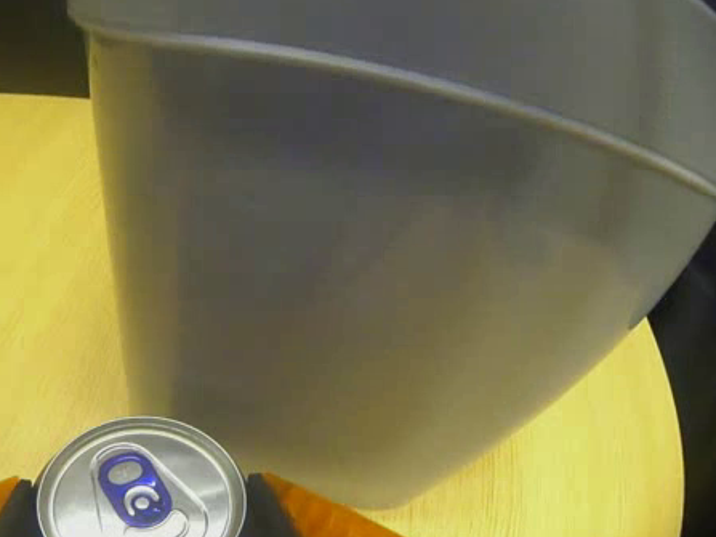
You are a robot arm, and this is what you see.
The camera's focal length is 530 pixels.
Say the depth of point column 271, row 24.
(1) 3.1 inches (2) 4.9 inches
1
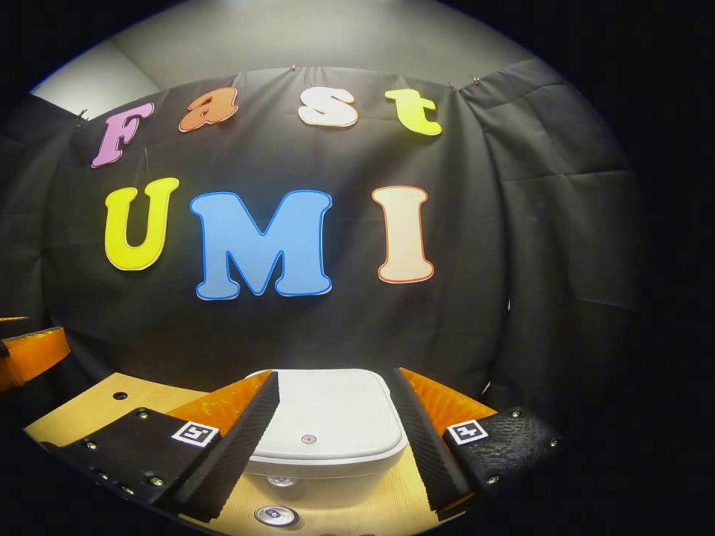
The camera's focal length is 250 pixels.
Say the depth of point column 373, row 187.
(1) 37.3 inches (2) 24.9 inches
2
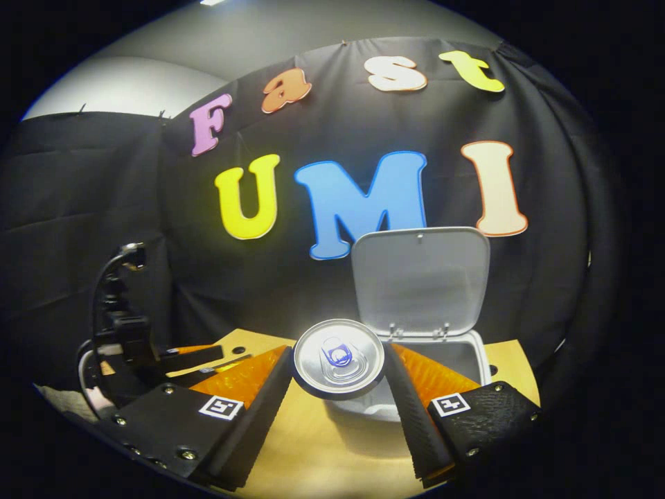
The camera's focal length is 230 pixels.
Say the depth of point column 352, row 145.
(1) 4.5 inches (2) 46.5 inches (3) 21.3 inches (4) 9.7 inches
3
